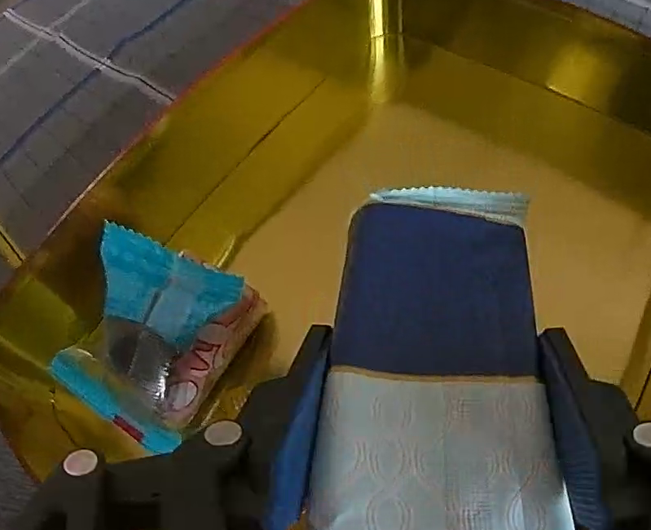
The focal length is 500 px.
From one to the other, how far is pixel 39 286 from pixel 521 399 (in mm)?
143

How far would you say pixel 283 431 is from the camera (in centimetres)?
8.5

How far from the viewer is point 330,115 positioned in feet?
0.69

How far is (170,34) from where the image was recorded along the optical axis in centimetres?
26.9

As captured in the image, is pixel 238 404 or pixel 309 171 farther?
pixel 309 171

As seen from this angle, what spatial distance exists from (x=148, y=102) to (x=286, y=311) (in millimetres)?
143

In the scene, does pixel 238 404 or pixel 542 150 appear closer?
pixel 238 404

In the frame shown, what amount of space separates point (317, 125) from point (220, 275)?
0.10 meters

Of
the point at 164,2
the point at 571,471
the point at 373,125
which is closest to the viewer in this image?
the point at 571,471

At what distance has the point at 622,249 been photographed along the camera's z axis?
0.16 meters

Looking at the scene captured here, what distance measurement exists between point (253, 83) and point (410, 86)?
73 mm

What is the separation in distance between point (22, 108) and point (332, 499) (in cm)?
29.2

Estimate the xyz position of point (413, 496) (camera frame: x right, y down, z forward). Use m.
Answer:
(0.015, 0.047, 0.093)

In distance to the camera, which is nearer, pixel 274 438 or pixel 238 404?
pixel 274 438

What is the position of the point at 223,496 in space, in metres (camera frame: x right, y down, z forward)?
(-0.017, 0.036, 0.072)

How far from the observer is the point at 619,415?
7.5 centimetres

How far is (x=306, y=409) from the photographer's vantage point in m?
0.10

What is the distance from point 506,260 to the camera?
0.398ft

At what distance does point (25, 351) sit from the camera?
0.15m

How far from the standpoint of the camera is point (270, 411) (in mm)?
90

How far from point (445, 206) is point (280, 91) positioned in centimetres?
10.1

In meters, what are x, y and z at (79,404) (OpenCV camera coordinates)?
(-0.093, 0.053, 0.166)

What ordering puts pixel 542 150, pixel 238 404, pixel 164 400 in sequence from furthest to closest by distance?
1. pixel 542 150
2. pixel 238 404
3. pixel 164 400
